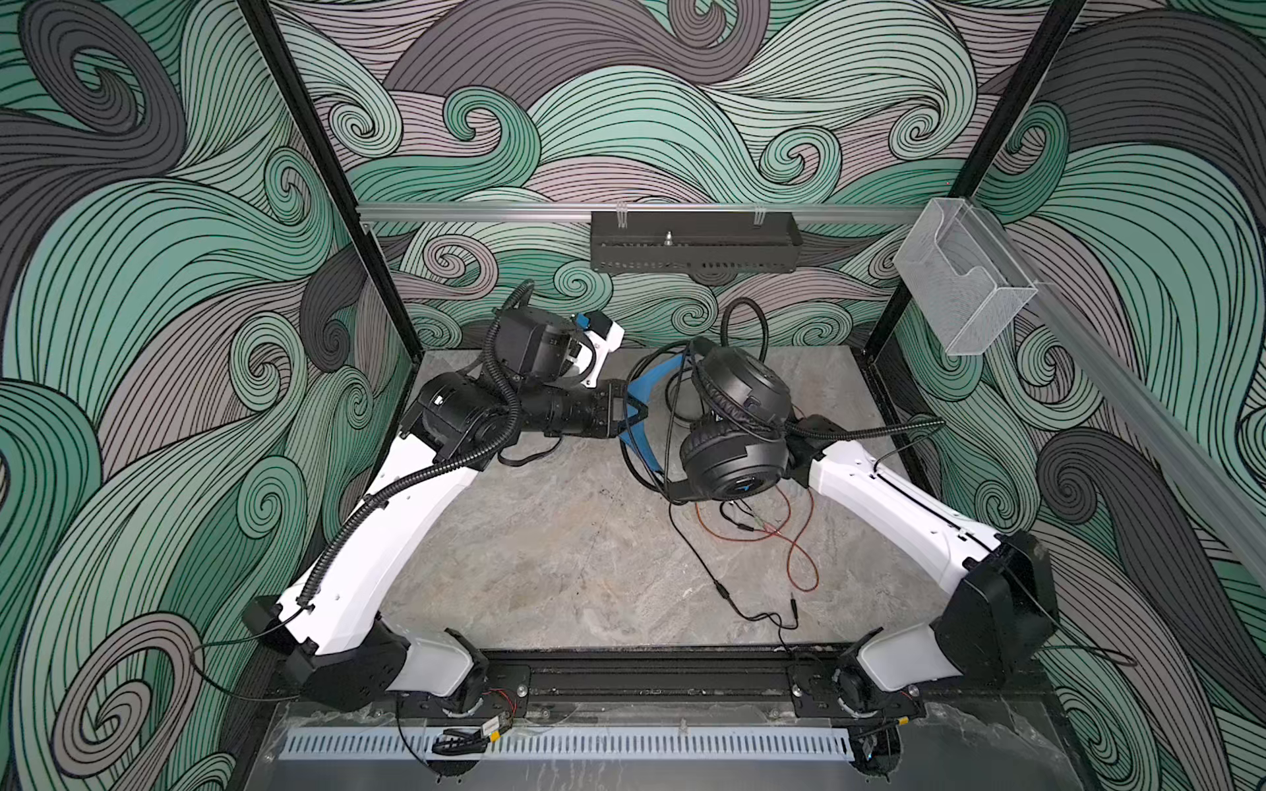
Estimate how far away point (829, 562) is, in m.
0.891
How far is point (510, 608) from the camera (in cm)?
83.6
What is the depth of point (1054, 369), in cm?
76.5
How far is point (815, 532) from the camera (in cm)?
92.8
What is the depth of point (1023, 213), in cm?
82.6
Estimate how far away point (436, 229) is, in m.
1.032
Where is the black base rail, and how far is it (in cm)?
(808, 685), 74.6 cm
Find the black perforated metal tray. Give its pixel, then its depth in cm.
(699, 242), 98.3 cm
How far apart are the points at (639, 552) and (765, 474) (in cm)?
51.4
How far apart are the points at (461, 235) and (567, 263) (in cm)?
23.5
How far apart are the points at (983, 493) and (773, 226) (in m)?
0.656
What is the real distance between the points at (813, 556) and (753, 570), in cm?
12.3
